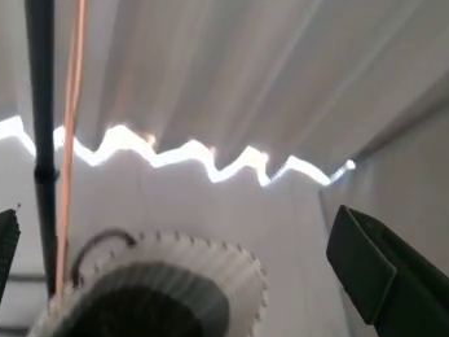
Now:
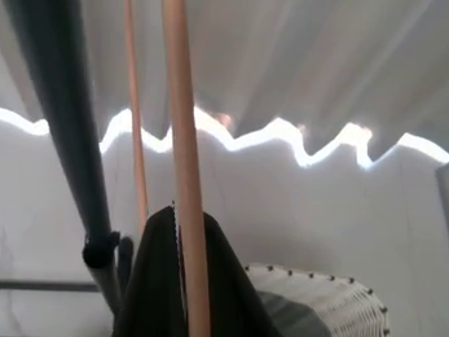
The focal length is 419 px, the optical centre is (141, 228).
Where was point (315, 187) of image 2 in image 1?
[222, 199]
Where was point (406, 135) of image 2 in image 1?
[293, 158]
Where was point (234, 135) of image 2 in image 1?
[157, 152]
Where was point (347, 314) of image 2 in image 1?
[238, 279]
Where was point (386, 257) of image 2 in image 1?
[280, 257]
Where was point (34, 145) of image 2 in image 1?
out of view
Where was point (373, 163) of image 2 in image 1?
[269, 182]
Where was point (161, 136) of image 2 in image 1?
[94, 149]
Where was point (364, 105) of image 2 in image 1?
[259, 130]
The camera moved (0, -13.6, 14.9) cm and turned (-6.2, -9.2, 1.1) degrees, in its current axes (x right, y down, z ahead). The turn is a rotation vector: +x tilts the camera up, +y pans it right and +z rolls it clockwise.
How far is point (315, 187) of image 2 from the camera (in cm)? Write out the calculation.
Same point in image 1: (222, 199)
Lens distortion: small
With the camera's turn undone = (222, 199) rotated by (6.2, 9.2, -1.1) degrees = (295, 148)
Parallax in y = 148 − 187 = -39 px
Pixels from centre = 148 − 228 = -80 px
Depth = (focal length × move down − pixels from centre × move ahead) ÷ parallax = (419 × (-13.6) − (-80) × 14.9) ÷ (-39) = (-5698.4 − (-1192)) ÷ (-39) = -4506.4 ÷ (-39) = 115.5 cm
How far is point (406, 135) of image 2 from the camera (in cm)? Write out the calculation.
Same point in image 1: (293, 158)
Lens distortion: too large to triangulate
Depth by eye ≈ 112.6 cm
